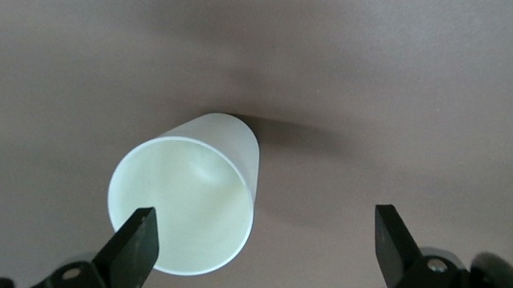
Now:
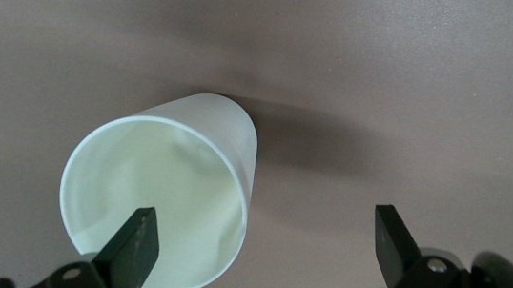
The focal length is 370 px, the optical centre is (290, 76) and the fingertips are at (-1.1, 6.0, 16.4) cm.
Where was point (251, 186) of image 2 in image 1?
[255, 188]
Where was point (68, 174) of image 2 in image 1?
[113, 187]
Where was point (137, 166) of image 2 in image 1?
[163, 177]
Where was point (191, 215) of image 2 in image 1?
[205, 214]
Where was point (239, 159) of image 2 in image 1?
[247, 166]
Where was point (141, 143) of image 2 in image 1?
[165, 159]
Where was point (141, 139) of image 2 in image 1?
[165, 156]
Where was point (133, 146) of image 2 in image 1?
[159, 161]
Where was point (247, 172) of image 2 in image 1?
[253, 176]
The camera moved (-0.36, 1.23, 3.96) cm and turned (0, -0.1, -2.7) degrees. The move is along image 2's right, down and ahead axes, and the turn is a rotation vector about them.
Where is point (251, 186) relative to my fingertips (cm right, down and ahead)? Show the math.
In image 1: (255, 188)
Lens distortion: small
With the camera's turn undone = (255, 188) rotated by (0, 0.1, 2.7) degrees = (250, 186)
Shift in x = 250 - 251 = -1 px, too small to triangulate
Depth by eye: about 16.8 cm
Right of the camera = (x - centre x) * depth / focal length = (251 - 290) * 16.8 / 370 = -1.8 cm
Down from the camera = (y - centre y) * depth / focal length = (186 - 76) * 16.8 / 370 = 5.0 cm
Offset = (right, down, depth) - fingertips = (-1.8, 5.0, 16.8) - (-1.1, 6.0, 16.4) = (-0.7, -1.0, 0.4) cm
Between the fingers? maybe
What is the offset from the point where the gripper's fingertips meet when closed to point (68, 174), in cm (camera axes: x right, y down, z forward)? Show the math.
In image 1: (113, 187)
Lens distortion: small
With the camera's turn undone = (113, 187) rotated by (0, 0.1, 2.7) degrees = (109, 178)
Shift in x = 109 - 68 = 41 px
Pixels from centre = 109 - 290 = -181 px
Depth = (focal length * move right - pixels from centre * move ahead) / shift = (370 * (-0.36) - (-181) * 3.96) / 41 = (-133.2 - (-716.76)) / 41 = 583.56 / 41 = 14.2 cm
Right of the camera = (x - centre x) * depth / focal length = (68 - 290) * 14.2 / 370 = -8.5 cm
Down from the camera = (y - centre y) * depth / focal length = (174 - 76) * 14.2 / 370 = 3.8 cm
Offset = (right, down, depth) - fingertips = (-8.5, 3.8, 14.2) - (-1.1, 6.0, 16.4) = (-7.4, -2.2, -2.2) cm
Between the fingers? no
